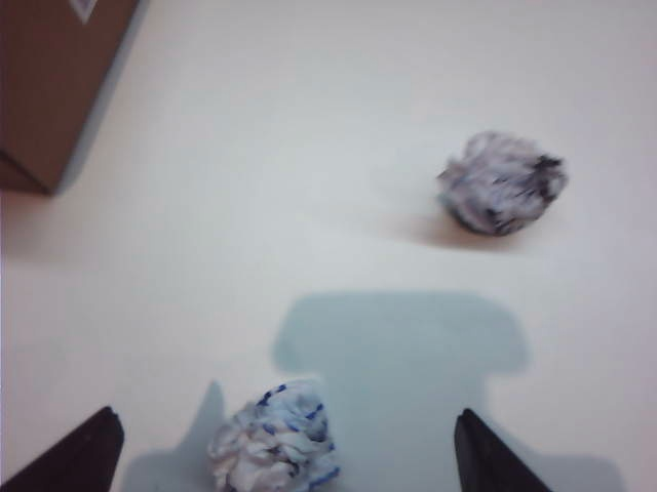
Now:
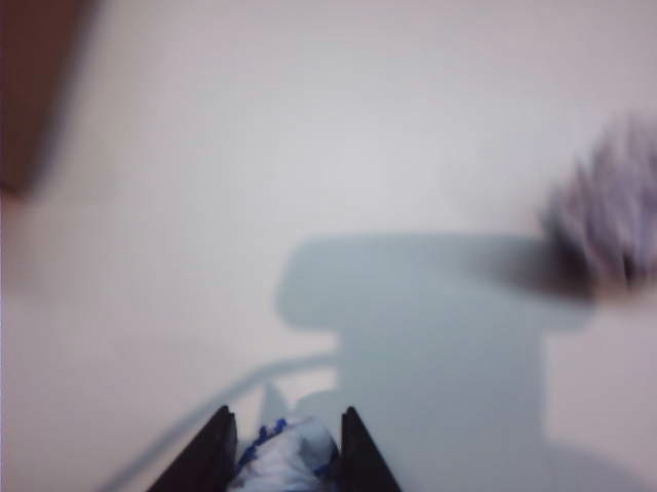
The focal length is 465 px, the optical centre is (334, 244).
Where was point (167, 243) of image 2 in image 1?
[167, 233]
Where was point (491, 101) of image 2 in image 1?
[398, 129]
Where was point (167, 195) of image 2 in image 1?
[166, 199]
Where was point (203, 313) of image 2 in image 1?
[195, 282]
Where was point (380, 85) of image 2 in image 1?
[321, 119]
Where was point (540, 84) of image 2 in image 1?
[431, 117]
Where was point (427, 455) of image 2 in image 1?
[361, 371]
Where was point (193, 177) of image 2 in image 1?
[185, 186]
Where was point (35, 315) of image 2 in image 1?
[64, 290]
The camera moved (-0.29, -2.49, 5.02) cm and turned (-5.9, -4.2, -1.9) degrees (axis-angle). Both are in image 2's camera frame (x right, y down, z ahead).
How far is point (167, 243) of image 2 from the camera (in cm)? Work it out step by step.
Match in image 1: (167, 233)
Lens distortion: small
Corrected for the turn = (167, 233) rotated by (5.9, 4.2, 1.9) degrees = (205, 181)
Disparity in y = 181 − 243 = -62 px
Pixels from centre = 181 − 244 = -63 px
Depth = (focal length × move down − pixels from centre × move ahead) / disparity = (465 × (-2.49) − (-63) × 5.02) / (-62) = (-1157.85 − (-316.26)) / (-62) = -841.59 / (-62) = 13.6 cm
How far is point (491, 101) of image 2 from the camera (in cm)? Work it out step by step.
Match in image 1: (398, 129)
Lens distortion: small
Corrected for the turn = (398, 129) rotated by (5.9, 4.2, 1.9) degrees = (441, 78)
Disparity in x = 441 − 491 = -50 px
Pixels from centre = 441 − 334 = 107 px
Depth = (focal length × move right − pixels from centre × move ahead) / disparity = (465 × (-0.29) − 107 × 5.02) / (-50) = (-134.85 − 537.14) / (-50) = -671.99 / (-50) = 13.4 cm
